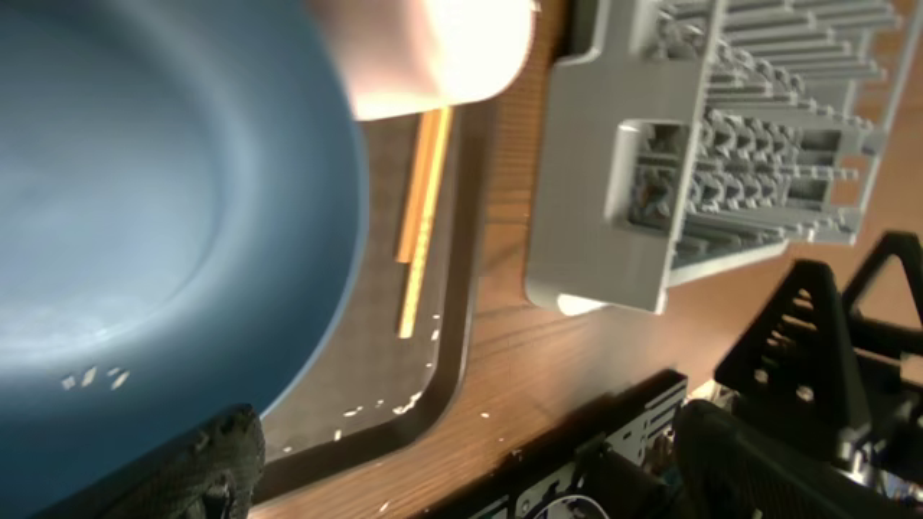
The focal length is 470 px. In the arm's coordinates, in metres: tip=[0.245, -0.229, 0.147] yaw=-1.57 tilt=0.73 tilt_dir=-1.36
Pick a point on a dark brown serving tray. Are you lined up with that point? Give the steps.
Dark brown serving tray: pixel (377, 372)
Where the gripper would land if it went straight down: (240, 259)
Offset right in the image ≈ 0.068 m
Offset up in the image ≈ -0.086 m
Image right, in the arm's axes = (cos(yaw), sin(yaw)) = (cos(-1.57), sin(-1.57)) = (0.001, -1.000)
Image up, in the arm's axes = (-sin(yaw), cos(yaw)) = (1.000, 0.001)
Move = offset right × image right + offset up × image up = 0.068 × (0.001, -1.000) + (-0.086) × (1.000, 0.001) = (-0.086, -0.068) m
Goal = tip + move = (0.245, -0.229) + (-0.086, -0.068) = (0.159, -0.297) m
Length of the move = √((-0.086)² + (-0.068)²) = 0.110 m
Lined up (within 0.02 m)? 0.110 ≥ 0.02, so no
